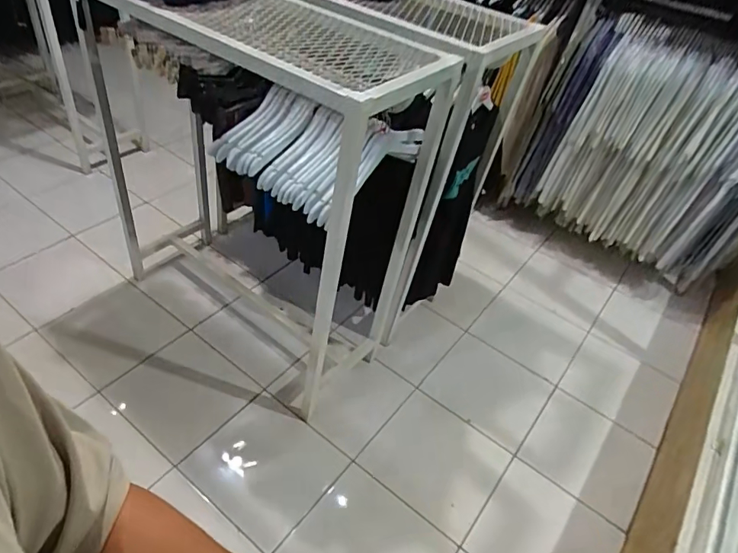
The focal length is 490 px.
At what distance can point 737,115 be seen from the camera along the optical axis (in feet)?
6.510

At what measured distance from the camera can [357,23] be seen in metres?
1.149

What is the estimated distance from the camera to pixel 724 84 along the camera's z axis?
1.987m

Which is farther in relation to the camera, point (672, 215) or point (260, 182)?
point (672, 215)

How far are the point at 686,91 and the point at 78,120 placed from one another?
8.642ft

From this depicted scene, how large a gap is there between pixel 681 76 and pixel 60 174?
2.696 m

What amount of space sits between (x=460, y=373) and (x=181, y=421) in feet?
3.435

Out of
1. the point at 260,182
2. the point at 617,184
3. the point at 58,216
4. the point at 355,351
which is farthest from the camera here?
the point at 617,184

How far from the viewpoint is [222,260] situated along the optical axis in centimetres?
214.3

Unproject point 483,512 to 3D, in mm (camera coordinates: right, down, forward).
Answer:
(354, 742, 1526)

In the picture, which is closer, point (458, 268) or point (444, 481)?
point (444, 481)

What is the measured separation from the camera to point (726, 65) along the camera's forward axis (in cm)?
199.4

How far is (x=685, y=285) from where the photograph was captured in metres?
2.379

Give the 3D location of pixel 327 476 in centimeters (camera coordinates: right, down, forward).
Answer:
(-13.4, 63.2, 148.5)

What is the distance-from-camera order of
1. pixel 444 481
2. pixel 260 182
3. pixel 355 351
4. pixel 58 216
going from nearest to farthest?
1. pixel 260 182
2. pixel 444 481
3. pixel 355 351
4. pixel 58 216

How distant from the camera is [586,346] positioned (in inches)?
84.82

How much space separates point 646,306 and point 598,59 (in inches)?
44.02

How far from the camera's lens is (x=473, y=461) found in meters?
1.641

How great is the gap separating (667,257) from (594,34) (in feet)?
3.216

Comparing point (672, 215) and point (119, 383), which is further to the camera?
point (672, 215)

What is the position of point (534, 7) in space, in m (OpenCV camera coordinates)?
(0.690, -1.144, 2.302)

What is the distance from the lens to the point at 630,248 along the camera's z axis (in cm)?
232.8

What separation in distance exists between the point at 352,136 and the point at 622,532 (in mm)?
1449
